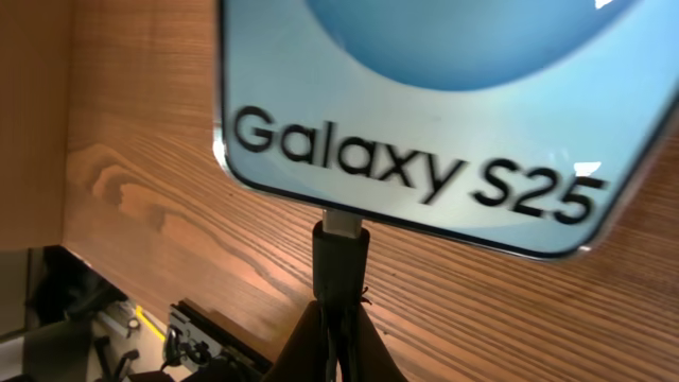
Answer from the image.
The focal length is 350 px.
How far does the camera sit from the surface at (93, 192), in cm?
The depth of the surface at (93, 192) is 62.3 centimetres.
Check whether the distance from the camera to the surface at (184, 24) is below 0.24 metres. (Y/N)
N
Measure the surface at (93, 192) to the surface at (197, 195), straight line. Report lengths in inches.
The vector from the surface at (93, 192) to the surface at (197, 195) has a length of 11.5 inches.
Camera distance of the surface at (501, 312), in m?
In camera coordinates, the surface at (501, 312) has a depth of 0.285 metres.
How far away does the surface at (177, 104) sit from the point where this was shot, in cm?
Looking through the camera, the surface at (177, 104) is about 48.5 centimetres away.
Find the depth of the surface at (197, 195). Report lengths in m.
The depth of the surface at (197, 195) is 0.474 metres.
